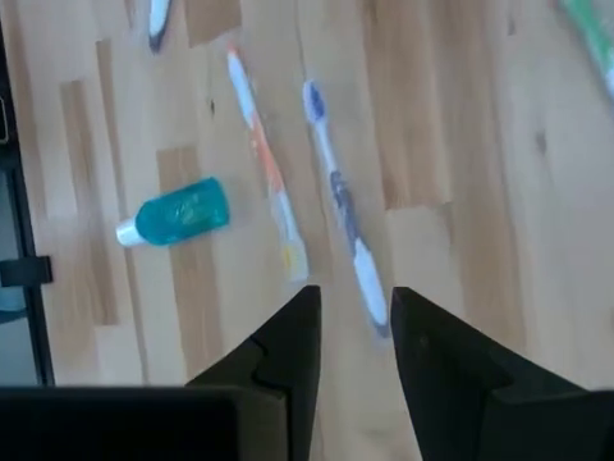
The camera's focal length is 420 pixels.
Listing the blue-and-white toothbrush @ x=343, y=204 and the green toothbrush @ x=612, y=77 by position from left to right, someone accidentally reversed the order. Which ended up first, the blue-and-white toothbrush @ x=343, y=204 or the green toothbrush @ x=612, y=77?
The green toothbrush.
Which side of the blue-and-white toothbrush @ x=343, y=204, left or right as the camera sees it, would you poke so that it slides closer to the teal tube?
Right.
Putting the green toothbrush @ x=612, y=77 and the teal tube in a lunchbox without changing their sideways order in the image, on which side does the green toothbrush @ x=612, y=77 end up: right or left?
Right.
